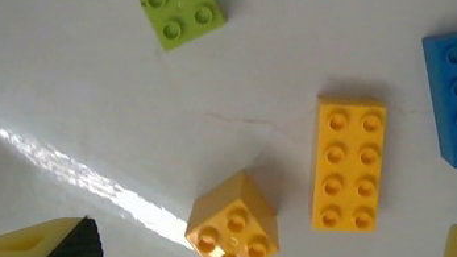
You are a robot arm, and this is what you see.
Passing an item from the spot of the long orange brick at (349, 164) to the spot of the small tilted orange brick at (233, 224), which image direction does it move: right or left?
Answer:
left
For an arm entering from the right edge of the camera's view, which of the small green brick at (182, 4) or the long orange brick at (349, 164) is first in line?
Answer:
the long orange brick
